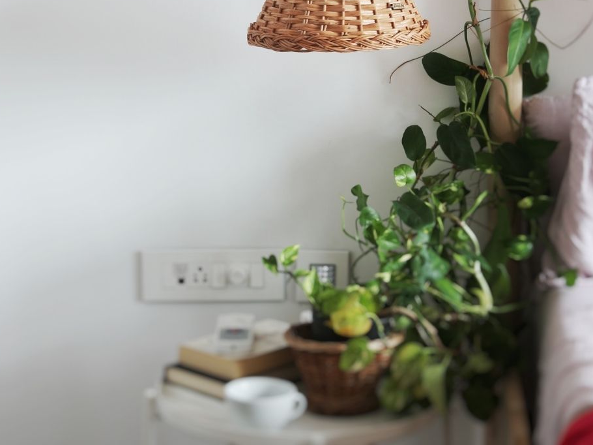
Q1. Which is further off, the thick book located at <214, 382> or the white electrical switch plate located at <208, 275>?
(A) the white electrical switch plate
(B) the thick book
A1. A

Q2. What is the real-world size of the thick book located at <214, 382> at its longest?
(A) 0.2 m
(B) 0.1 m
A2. A

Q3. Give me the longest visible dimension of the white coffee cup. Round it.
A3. 0.1 m

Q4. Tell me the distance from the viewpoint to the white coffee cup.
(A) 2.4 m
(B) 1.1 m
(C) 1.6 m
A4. C

